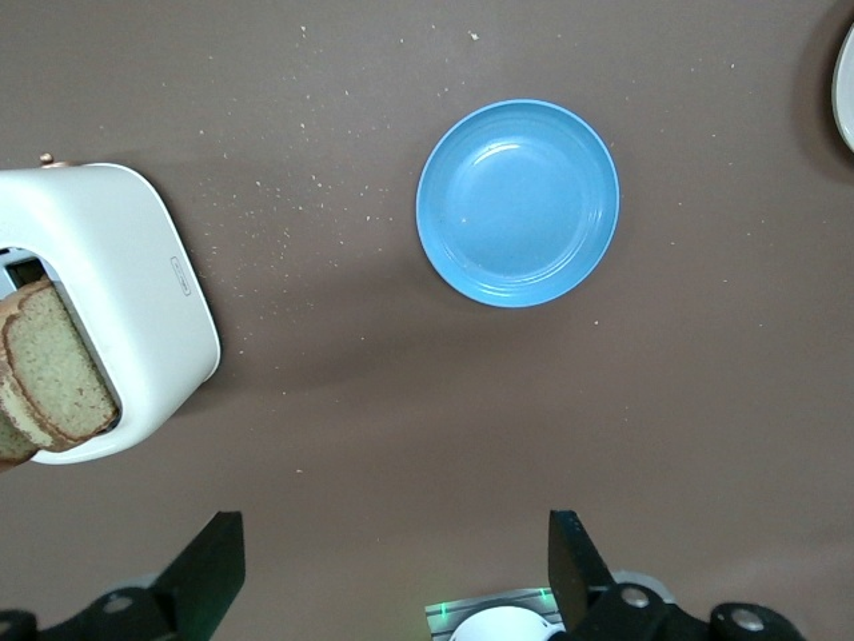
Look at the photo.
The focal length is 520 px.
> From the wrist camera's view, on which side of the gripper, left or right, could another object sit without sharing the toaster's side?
right
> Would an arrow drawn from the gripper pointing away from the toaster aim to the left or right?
right
